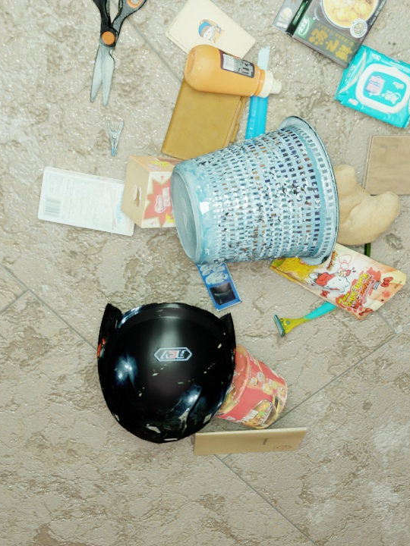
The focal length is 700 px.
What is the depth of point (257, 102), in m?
1.090
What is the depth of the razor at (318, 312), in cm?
126.0
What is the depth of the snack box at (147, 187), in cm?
109.5
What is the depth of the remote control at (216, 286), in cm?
121.5
